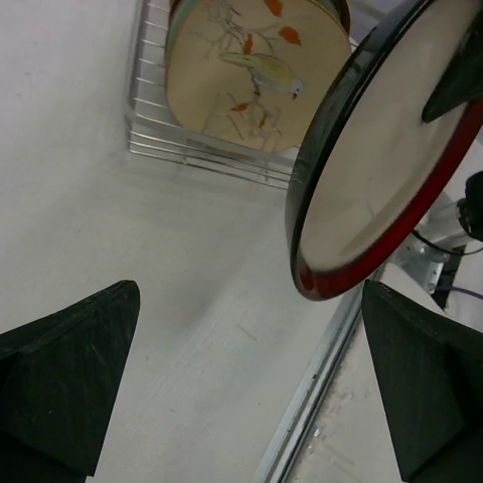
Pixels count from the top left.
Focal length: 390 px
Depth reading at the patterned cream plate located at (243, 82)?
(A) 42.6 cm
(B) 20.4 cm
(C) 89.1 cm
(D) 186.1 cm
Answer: A
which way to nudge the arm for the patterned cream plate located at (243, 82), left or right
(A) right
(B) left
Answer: B
